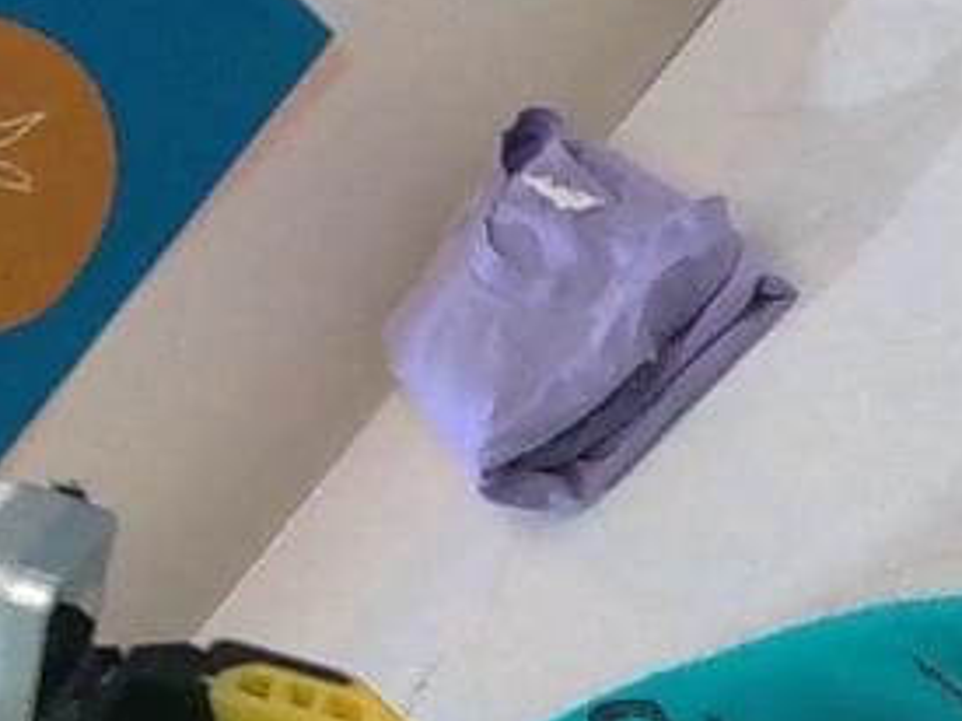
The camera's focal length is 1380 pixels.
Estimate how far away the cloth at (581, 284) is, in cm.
64.2
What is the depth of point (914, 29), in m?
0.603
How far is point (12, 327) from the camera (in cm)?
74.2
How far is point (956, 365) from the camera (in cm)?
47.8
